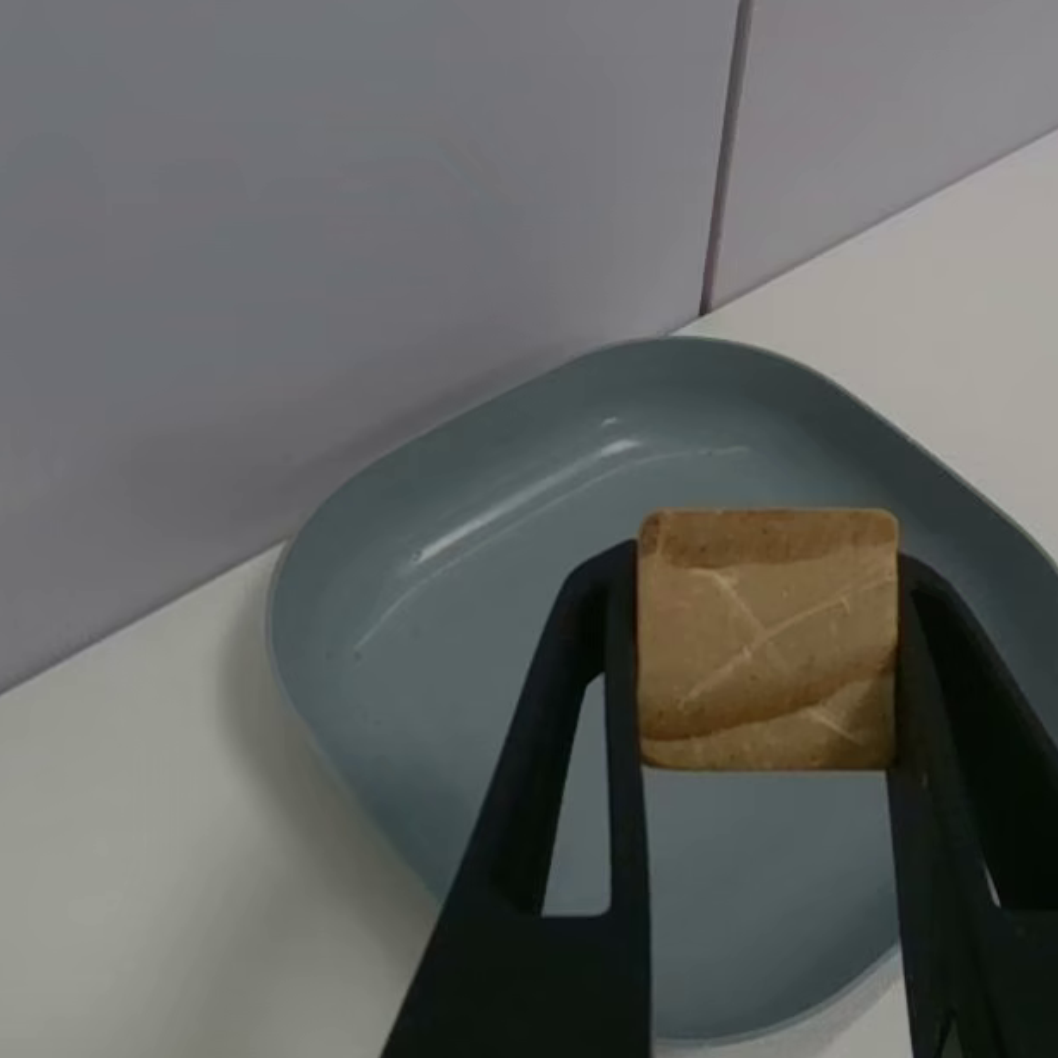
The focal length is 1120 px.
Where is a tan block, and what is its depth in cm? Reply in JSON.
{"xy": [767, 647], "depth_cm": 11.0}
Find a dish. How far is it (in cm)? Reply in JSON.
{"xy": [486, 671], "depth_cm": 22.0}
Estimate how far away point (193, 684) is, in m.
0.222
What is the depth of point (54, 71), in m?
0.160
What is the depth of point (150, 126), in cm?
17.4
